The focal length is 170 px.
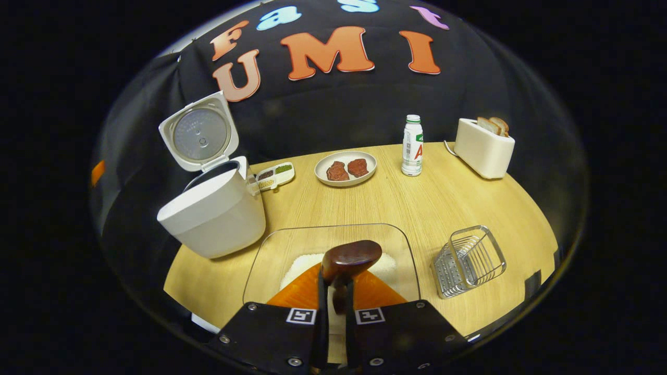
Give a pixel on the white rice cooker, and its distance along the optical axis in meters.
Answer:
(214, 213), 0.245 meters

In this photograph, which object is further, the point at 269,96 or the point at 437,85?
the point at 269,96

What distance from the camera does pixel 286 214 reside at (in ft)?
1.446

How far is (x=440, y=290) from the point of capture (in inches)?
6.93

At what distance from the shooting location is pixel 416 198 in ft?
1.269

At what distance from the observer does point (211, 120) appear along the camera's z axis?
0.365 metres

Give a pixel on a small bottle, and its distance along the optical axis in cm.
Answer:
(412, 146), 40.6 cm

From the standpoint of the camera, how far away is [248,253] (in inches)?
13.19

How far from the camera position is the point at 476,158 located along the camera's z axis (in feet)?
1.230

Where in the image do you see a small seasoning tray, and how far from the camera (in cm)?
(274,174), 64.1 cm

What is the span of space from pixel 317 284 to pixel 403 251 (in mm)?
231

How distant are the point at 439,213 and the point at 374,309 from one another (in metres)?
0.340

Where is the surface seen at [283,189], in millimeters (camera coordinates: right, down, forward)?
(-182, -5, 561)

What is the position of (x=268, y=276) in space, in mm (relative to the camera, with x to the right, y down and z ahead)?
(-135, 197, 274)

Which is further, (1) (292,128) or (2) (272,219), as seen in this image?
(1) (292,128)

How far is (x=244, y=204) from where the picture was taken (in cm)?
30.0

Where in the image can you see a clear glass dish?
[292,245]

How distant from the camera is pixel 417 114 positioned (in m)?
0.614

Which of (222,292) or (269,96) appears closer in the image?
(222,292)

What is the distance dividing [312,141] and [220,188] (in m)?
0.615

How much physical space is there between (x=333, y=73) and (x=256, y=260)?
0.778 metres

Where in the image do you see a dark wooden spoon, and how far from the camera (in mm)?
[350, 258], 83 mm

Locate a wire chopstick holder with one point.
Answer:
(469,260)
